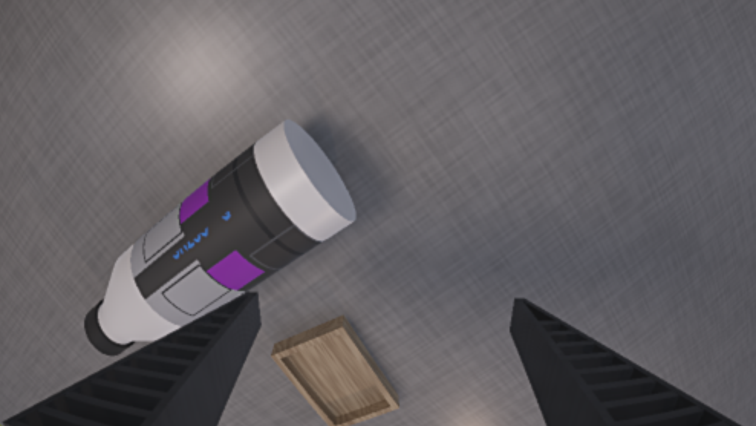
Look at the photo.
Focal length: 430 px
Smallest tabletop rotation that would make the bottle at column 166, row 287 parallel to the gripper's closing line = 35°
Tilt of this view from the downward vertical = 20°
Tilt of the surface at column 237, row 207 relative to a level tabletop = 23°
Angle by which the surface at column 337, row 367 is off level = 0°
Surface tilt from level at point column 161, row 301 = 3°
